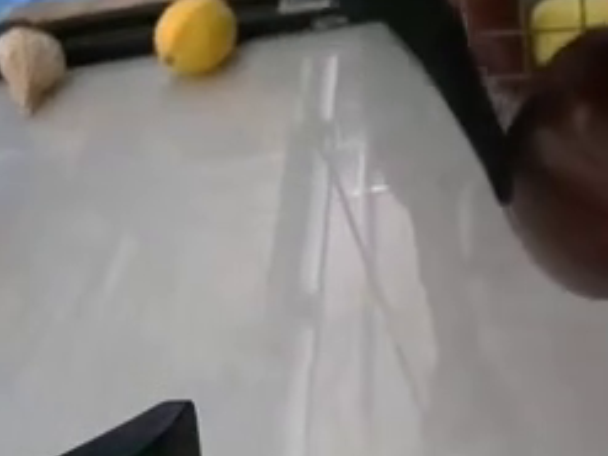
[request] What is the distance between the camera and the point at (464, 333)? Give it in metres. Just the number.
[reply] 0.332
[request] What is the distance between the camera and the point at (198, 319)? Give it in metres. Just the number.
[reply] 0.380
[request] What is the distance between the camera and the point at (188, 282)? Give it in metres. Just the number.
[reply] 0.405
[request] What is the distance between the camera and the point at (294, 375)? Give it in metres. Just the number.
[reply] 0.335
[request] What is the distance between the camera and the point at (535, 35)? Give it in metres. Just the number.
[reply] 0.417
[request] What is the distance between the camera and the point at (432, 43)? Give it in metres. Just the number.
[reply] 0.194
